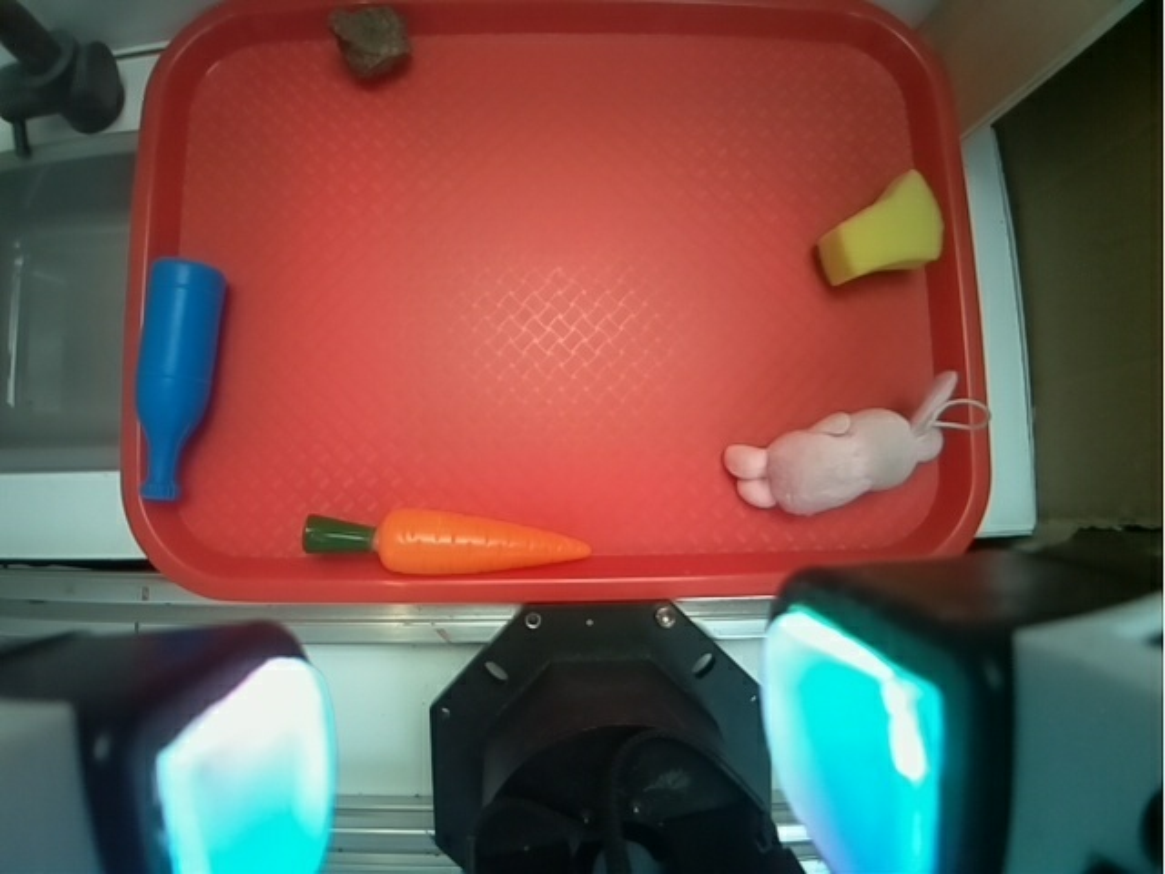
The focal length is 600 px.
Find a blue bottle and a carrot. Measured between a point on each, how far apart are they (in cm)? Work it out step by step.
Blue bottle: pixel (175, 363), depth ~ 25.8 cm
Carrot: pixel (454, 539), depth ~ 26.4 cm
Offset in the image plane ~ 14.6 cm
Depth offset = 26.4 - 25.8 = 0.6 cm
Distance = sqrt(offset in the image plane**2 + depth offset**2) = sqrt(14.6**2 + 0.6**2) = 14.6 cm
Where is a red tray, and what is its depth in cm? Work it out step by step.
Position in the image: (548, 73)
Edge pixels: (128, 301), (976, 301)
Size in the image = 976 - 128 = 848 px
Physical size ~ 40.5 cm
Distance = focal length * physical size / size in the image = 600 * 40.5 / 848 = 28.7 cm
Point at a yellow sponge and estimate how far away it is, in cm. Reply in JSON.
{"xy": [883, 235], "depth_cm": 26.8}
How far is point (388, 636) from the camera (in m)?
0.278
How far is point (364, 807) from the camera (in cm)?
27.3
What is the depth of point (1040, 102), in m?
0.278
